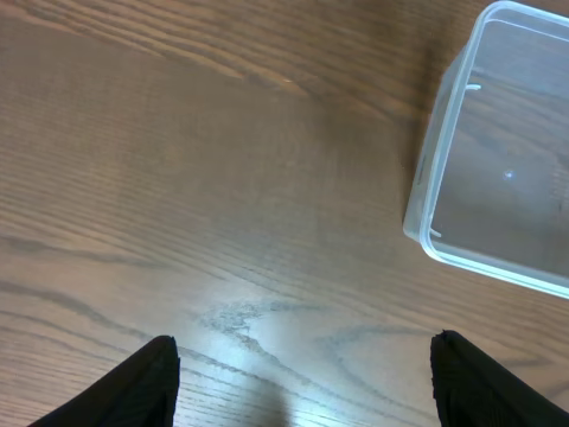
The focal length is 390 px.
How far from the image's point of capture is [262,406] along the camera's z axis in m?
0.352

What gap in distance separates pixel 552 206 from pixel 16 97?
0.501 m

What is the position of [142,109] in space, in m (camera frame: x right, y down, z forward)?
(-0.126, -0.093, 0.358)

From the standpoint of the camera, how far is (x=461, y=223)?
1.127 ft

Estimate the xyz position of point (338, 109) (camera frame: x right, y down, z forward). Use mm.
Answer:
(50, -95, 350)

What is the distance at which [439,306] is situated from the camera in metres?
0.345

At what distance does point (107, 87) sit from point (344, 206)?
9.39 inches

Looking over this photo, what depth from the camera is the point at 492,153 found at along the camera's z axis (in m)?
0.342

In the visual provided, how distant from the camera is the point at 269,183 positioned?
1.156 feet

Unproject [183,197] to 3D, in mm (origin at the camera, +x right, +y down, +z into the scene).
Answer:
(-90, -14, 356)

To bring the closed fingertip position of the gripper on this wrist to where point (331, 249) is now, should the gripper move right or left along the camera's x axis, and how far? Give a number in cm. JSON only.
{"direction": "right", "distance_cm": 3.5}

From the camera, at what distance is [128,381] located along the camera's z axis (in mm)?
73

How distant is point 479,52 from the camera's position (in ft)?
1.124

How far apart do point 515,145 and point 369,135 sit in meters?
0.139

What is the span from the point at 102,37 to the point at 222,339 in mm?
292

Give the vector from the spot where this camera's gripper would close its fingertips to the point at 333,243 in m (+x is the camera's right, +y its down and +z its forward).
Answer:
(0.037, -0.006, 0.255)

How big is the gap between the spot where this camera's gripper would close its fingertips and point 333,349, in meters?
0.272

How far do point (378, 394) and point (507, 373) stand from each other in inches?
12.46

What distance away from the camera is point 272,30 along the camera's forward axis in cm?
35.2

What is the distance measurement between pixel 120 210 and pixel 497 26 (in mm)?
384

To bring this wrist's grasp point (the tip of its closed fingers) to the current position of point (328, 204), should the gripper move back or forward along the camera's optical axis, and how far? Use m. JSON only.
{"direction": "forward", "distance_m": 0.255}

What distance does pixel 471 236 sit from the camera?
1.126 feet
